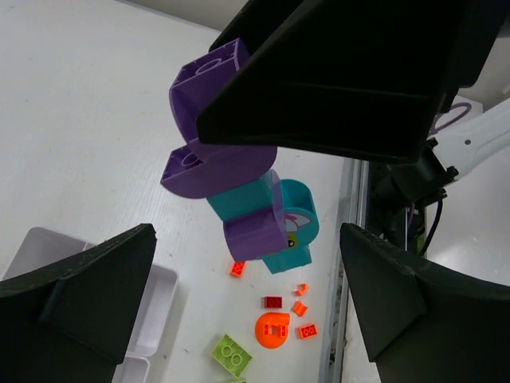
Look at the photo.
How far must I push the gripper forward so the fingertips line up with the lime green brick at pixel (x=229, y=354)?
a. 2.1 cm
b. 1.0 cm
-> b
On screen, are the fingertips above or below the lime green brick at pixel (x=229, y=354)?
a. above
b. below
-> a
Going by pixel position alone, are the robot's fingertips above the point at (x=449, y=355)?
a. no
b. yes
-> b
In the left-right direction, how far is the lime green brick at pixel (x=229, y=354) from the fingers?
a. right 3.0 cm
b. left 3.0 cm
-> b
